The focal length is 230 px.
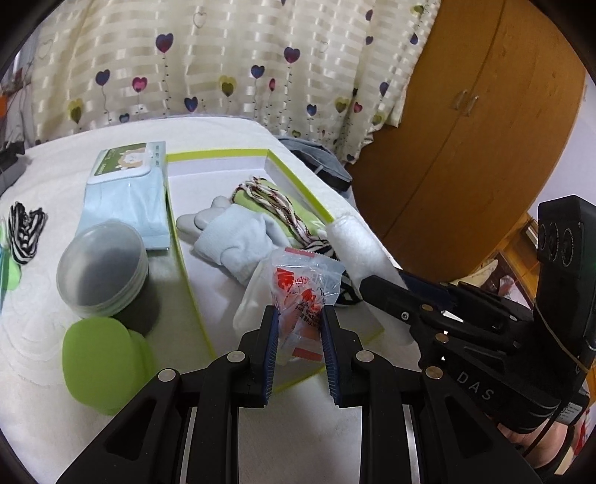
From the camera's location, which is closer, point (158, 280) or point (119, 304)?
point (119, 304)

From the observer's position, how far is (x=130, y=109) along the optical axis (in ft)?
1.38

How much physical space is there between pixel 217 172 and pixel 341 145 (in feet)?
2.71

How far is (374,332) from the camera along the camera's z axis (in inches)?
7.50

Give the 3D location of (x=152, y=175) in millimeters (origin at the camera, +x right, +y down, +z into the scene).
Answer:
(-122, -65, 156)

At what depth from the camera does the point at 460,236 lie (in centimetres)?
70.4

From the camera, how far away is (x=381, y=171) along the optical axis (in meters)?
0.94

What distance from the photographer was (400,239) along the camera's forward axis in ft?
3.12

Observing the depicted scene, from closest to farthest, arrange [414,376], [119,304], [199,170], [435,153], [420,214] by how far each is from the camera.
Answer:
1. [414,376]
2. [119,304]
3. [199,170]
4. [435,153]
5. [420,214]

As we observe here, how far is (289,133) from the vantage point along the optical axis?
83.7 cm

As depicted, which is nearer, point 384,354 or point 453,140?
point 384,354

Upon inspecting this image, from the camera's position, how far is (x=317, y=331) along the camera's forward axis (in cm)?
11.5

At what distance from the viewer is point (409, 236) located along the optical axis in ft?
2.98

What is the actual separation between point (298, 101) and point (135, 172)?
770mm

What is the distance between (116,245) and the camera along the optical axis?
0.369ft

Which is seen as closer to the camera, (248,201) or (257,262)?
(257,262)

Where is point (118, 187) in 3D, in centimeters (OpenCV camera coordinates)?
(-14.2, -5.1, 13.5)

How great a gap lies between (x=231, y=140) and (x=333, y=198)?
223 mm

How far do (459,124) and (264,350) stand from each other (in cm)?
93.5

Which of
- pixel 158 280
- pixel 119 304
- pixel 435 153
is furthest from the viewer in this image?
pixel 435 153

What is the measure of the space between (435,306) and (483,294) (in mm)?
66

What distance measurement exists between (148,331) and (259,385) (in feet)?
0.39

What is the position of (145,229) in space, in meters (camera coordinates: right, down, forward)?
(-0.118, -0.019, 0.150)
